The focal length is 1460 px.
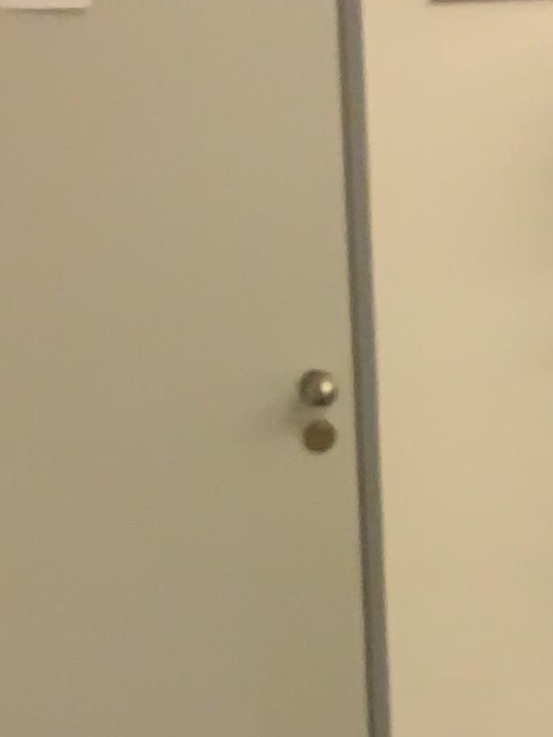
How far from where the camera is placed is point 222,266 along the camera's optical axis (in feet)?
7.59

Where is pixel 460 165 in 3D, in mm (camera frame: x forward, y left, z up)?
(2260, -283, 315)

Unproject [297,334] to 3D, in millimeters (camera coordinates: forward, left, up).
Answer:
(2337, -33, 54)

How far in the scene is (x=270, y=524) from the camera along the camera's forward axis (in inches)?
95.2

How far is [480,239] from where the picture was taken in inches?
89.8

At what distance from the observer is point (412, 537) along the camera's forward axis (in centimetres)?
242

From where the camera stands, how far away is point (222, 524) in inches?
94.9

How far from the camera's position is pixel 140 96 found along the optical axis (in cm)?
226

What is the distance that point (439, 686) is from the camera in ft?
8.15

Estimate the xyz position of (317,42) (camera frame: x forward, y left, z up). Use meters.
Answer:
(2.23, -0.06, 0.49)

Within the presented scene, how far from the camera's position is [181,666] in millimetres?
2472

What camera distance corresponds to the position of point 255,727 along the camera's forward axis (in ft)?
8.20
